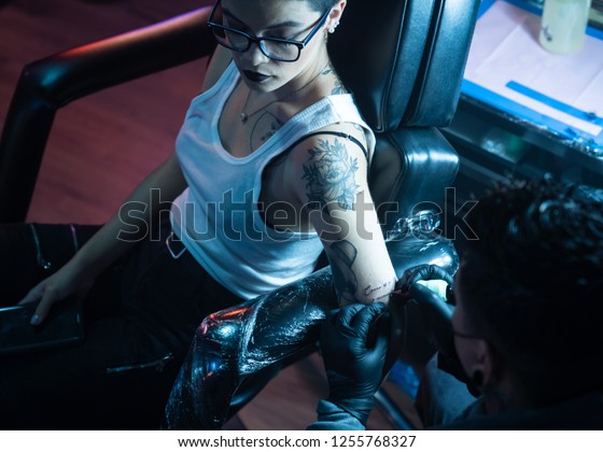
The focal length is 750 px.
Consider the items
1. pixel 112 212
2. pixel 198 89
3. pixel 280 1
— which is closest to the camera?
pixel 280 1

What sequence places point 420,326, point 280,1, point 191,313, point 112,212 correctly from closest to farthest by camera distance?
point 280,1 → point 191,313 → point 420,326 → point 112,212

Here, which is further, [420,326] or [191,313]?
[420,326]

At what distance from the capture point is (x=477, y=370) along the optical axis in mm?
1013

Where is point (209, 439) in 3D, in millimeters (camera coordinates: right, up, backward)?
(-150, -348, -1223)

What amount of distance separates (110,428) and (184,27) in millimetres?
872

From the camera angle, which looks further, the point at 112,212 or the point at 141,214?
the point at 112,212

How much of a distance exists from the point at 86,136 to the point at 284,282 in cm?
158

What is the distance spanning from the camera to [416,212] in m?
1.42

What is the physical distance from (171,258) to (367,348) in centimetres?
54

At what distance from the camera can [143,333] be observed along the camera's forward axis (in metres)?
1.49

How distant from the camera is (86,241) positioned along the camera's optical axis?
1.69 meters

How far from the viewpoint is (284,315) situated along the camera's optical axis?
125 centimetres

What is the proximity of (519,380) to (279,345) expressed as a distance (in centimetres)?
42

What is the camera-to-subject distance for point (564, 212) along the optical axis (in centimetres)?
93

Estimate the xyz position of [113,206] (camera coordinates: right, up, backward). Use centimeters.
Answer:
(-65, 7, -258)

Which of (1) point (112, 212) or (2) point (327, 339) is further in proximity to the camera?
(1) point (112, 212)

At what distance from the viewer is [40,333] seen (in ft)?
4.86

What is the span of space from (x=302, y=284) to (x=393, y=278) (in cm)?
16

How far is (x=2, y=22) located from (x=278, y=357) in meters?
2.52

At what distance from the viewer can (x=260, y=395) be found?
2.10 metres

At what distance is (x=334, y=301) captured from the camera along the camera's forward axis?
130 cm

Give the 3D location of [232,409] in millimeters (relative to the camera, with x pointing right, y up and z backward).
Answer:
(-131, -348, -1420)
